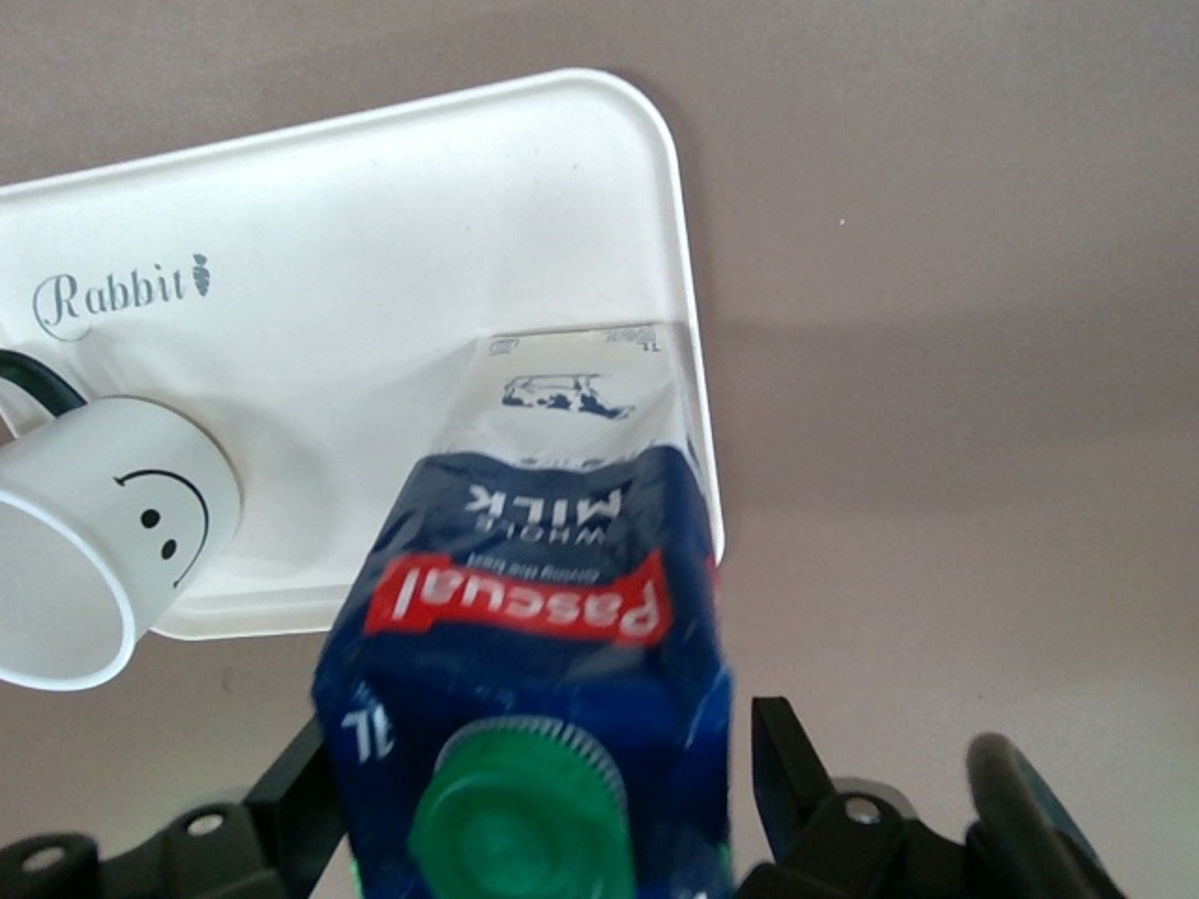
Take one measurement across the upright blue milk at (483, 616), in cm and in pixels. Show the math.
Real span ≈ 6.0 cm
Edge pixels: (336, 619), (715, 612)
Span in the image = √((715 - 336)² + (619 - 612)²) = 379 px
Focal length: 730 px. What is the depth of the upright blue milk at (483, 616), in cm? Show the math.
Distance from the camera = focal length × real span / span in the image = 730 × 6.0 / 379 = 11.6 cm
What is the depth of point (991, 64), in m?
0.235
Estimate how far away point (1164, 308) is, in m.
0.264
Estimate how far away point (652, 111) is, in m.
0.244
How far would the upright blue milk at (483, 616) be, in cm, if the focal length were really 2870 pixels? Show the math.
Distance from the camera = focal length × real span / span in the image = 2870 × 6.0 / 379 = 45.4 cm
